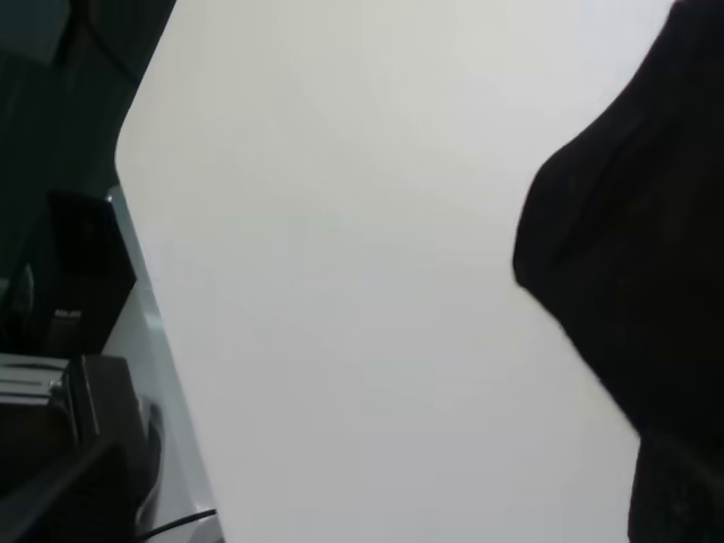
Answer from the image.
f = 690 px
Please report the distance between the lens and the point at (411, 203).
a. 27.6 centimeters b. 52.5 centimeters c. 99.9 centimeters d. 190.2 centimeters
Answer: a. 27.6 centimeters
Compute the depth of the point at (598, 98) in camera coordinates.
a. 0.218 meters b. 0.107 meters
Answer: a. 0.218 meters
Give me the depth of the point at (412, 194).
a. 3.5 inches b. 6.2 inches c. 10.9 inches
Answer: c. 10.9 inches
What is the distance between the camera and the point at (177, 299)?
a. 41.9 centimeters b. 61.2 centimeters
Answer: a. 41.9 centimeters
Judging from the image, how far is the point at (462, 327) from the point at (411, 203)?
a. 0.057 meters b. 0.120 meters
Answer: a. 0.057 meters
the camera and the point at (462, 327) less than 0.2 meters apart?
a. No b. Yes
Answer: a. No
